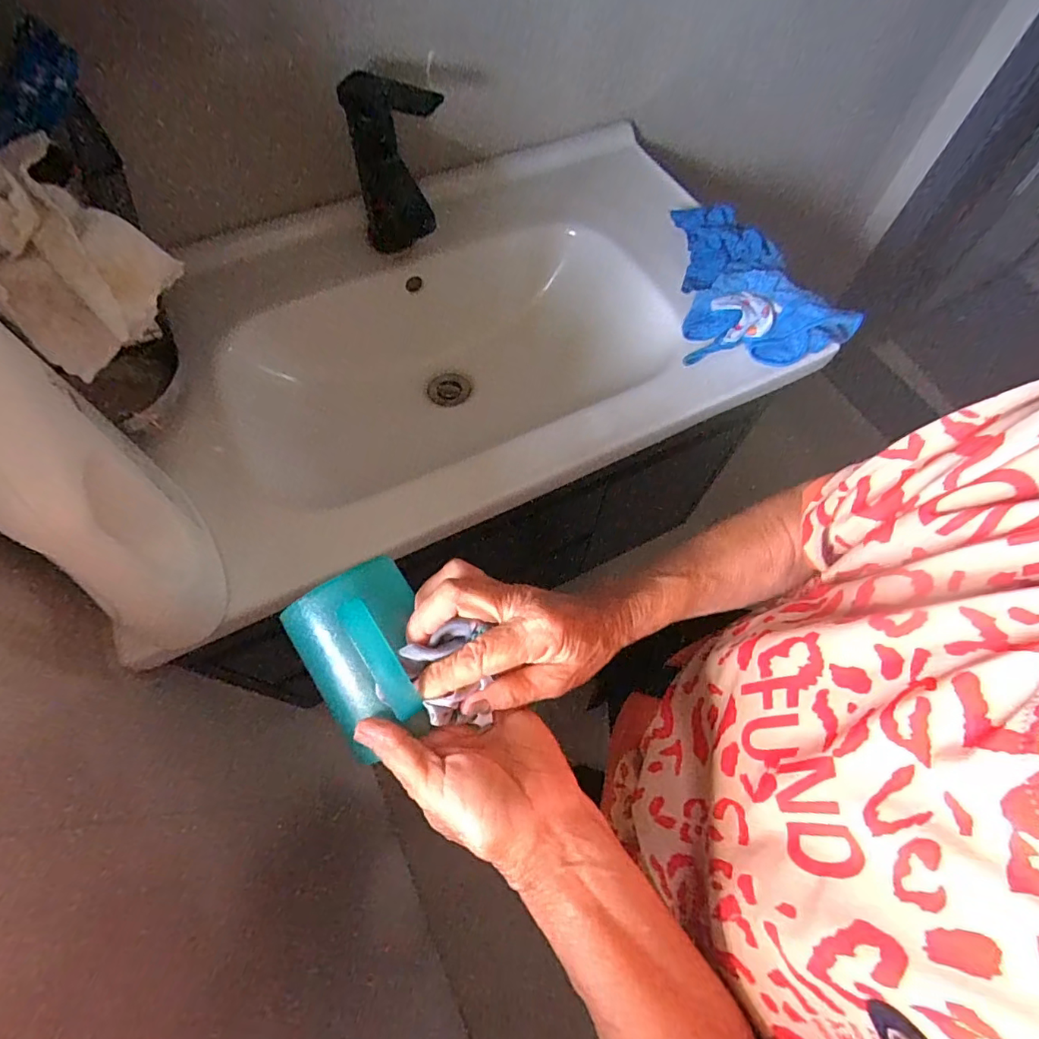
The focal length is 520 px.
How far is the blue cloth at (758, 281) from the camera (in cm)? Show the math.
Opposite edges: (682, 322), (863, 322)
Real size ≈ 21.2 cm
Size in the image = 863 − 682 = 181 px
Distance = focal length × real size / size in the image = 520 × 21.2 / 181 = 60.9 cm
